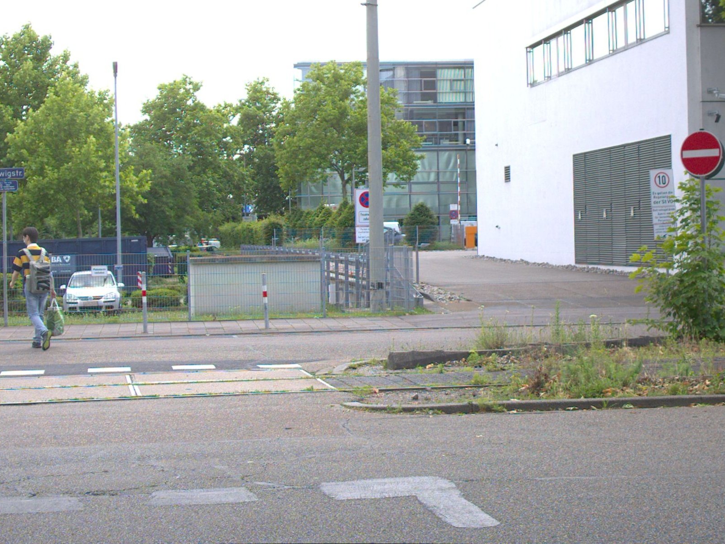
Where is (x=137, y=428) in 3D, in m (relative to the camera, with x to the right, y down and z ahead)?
(-1.82, 1.26, 12.58)

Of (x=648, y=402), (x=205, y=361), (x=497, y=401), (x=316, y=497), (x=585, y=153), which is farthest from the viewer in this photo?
(x=585, y=153)

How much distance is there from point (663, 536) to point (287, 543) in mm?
1864

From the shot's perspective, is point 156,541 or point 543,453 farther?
point 543,453

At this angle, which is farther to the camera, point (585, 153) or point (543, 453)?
point (585, 153)

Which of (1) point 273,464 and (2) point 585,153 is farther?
(2) point 585,153

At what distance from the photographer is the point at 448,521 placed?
8200 millimetres

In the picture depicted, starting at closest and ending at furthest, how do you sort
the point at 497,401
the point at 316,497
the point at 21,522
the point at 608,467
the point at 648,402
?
the point at 21,522, the point at 316,497, the point at 608,467, the point at 648,402, the point at 497,401

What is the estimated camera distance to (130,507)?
8.80m

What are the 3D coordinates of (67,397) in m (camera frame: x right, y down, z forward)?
(-2.96, 1.25, 15.50)

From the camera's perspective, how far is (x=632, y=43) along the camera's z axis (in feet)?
141

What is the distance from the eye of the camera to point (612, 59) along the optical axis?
44.4 m

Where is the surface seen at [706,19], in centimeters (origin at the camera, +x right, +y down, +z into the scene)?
(824, -600, 3733)

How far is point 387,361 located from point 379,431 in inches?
269

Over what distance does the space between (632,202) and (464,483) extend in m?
34.6

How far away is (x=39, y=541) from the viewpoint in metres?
7.72

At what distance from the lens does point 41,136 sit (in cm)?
6811

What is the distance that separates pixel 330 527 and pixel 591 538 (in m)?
1.36

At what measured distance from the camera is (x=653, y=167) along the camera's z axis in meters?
41.2

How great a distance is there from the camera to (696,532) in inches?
307

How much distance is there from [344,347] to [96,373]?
5067 millimetres

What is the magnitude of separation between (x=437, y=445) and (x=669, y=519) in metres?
3.03

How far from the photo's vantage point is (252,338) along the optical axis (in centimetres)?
2437
